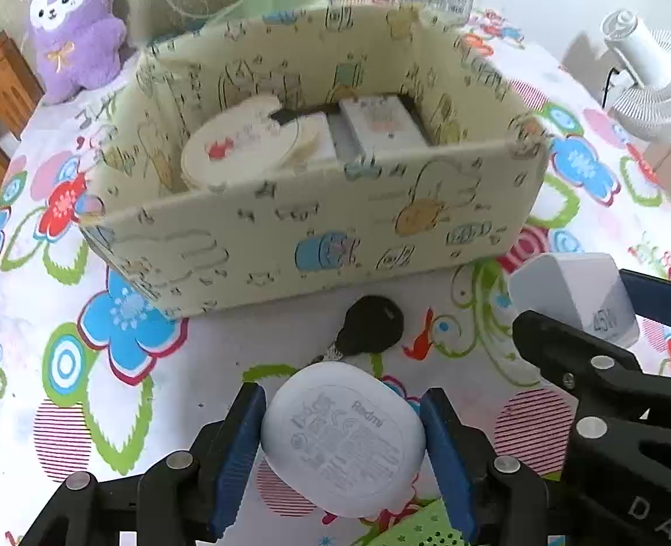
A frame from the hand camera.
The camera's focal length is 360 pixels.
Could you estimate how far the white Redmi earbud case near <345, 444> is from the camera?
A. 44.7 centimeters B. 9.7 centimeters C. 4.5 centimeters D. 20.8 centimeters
B. 9.7 centimeters
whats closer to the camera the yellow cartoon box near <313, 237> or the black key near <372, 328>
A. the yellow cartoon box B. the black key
A. the yellow cartoon box
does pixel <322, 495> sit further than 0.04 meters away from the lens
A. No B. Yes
B. Yes
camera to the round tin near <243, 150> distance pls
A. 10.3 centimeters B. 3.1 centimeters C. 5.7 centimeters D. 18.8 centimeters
D. 18.8 centimeters
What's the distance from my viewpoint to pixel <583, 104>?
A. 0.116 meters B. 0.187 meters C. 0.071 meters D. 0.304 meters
D. 0.304 meters
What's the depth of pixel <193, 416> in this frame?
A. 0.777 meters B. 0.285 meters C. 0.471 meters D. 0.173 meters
D. 0.173 meters
